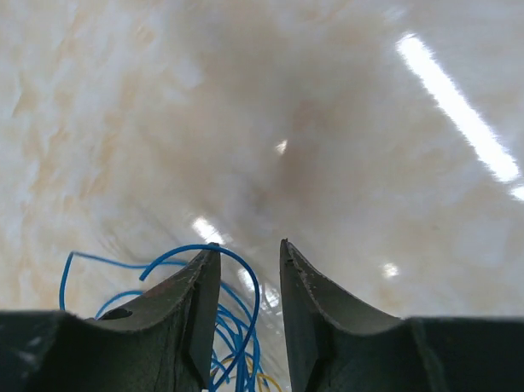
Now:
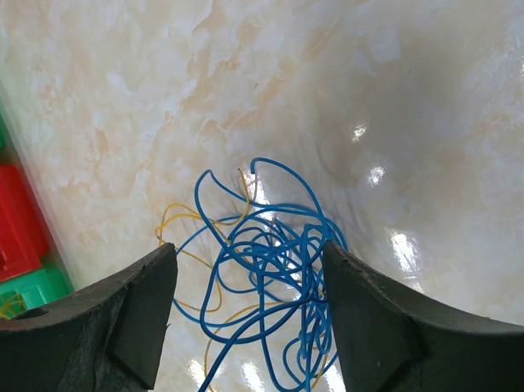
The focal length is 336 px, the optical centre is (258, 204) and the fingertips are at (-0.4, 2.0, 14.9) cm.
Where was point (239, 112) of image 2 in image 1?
[89, 177]
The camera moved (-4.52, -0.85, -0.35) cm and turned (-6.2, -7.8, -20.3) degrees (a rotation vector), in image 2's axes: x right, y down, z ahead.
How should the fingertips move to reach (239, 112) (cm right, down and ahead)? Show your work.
Same point in image 1: (89, 177)
Lens distortion: small
Corrected for the turn = (89, 177) rotated by (6.2, 7.8, 20.3) degrees = (164, 95)
Disparity in x = 164 - 239 = -75 px
Pixels from centre = 164 - 258 = -94 px
Depth = (focal length · move right - pixels from centre · move ahead) / disparity = (336 · (-4.52) - (-94) · (-0.35)) / (-75) = (-1518.72 - 32.9) / (-75) = -1551.62 / (-75) = 20.7 cm
Right of the camera = (x - centre x) · depth / focal length = (239 - 258) · 20.7 / 336 = -1.2 cm
Down from the camera = (y - centre y) · depth / focal length = (112 - 204) · 20.7 / 336 = -5.7 cm
Offset = (right, down, depth) - fingertips = (-1.2, -5.7, 20.7) - (-0.4, 2.0, 14.9) = (-0.8, -7.7, 5.8) cm
Between the fingers? no
